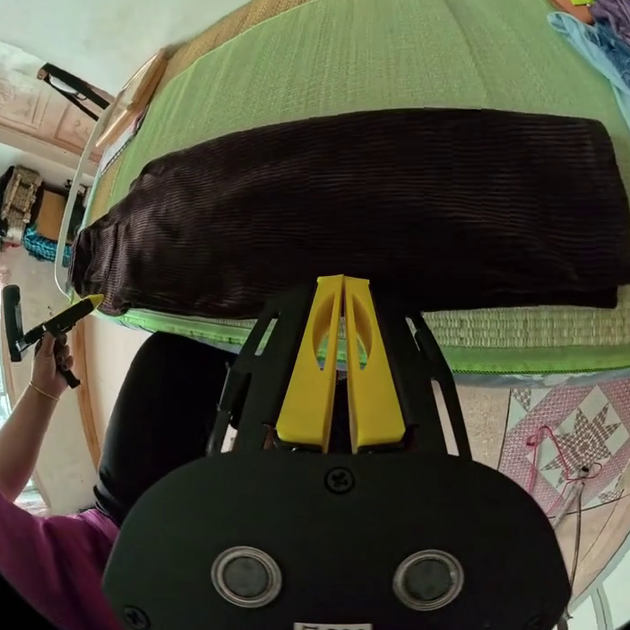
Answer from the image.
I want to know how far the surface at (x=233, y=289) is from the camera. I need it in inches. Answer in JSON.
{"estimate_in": 15.4}

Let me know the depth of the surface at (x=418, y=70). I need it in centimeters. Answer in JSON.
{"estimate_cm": 27.2}

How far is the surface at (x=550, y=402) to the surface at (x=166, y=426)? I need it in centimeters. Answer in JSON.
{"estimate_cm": 136.6}

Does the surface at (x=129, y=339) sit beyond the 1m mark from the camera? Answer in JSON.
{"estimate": true}

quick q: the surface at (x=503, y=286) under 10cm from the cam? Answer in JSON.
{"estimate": false}

